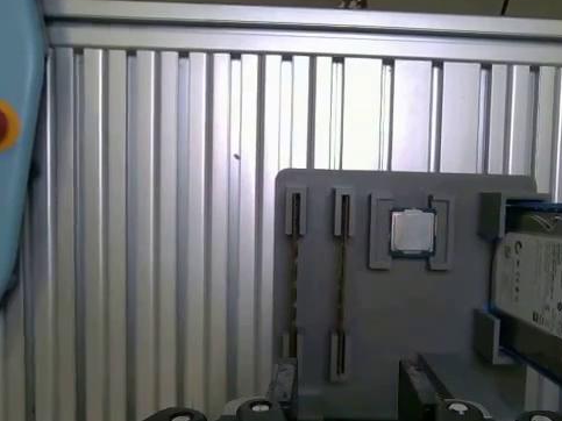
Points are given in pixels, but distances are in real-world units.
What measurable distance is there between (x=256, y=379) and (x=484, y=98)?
29.0 centimetres

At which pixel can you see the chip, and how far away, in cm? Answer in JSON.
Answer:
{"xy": [412, 230], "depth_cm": 34.3}

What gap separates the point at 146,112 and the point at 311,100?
0.420 feet

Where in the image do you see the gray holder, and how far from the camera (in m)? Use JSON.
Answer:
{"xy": [410, 306], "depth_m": 0.355}

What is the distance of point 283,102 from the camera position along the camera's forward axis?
0.363 m

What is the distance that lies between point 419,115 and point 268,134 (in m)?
0.120

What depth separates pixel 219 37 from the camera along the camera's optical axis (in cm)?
36.3

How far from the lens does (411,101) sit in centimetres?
35.9

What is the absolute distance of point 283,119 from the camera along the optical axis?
0.363m

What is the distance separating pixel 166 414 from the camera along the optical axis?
0.340 ft

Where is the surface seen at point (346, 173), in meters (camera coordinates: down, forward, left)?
(-0.028, 0.356, -0.051)

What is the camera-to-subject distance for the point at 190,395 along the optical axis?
14.55 inches

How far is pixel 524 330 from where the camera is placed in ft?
0.969

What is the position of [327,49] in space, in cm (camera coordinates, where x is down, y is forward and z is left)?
(-12.5, 36.0, -3.6)

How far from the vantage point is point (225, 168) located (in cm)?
36.5

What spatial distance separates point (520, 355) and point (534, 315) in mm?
34
